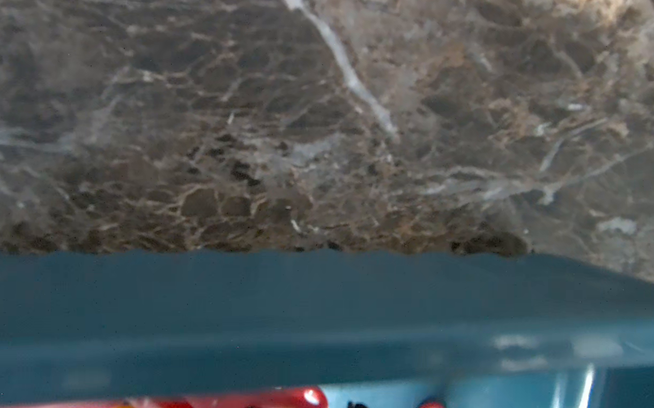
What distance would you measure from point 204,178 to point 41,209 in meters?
0.040

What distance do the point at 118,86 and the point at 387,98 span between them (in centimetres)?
6.9

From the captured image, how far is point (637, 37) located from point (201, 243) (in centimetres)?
14.1

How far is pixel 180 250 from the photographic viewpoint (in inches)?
3.73

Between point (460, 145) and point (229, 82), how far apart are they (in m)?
0.067

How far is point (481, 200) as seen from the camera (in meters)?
0.115

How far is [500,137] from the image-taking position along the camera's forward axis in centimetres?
11.3

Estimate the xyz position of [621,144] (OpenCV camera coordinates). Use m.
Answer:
(0.094, -0.017, 0.124)

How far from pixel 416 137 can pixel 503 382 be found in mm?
85

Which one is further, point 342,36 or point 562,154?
point 562,154

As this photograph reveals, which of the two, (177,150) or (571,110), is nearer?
(177,150)

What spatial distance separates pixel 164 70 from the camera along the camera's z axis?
8.6cm

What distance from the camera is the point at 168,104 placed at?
0.088 meters

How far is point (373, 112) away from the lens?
102 mm

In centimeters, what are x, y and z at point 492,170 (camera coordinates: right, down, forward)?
(5.0, -0.9, 11.4)

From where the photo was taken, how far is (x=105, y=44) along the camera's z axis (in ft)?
0.269

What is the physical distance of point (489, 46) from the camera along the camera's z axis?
0.107m

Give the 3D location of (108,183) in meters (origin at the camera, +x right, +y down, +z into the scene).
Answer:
(-0.056, -0.005, 0.087)

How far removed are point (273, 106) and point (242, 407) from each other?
76mm

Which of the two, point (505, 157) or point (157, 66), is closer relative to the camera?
point (157, 66)

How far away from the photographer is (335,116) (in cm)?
9.9
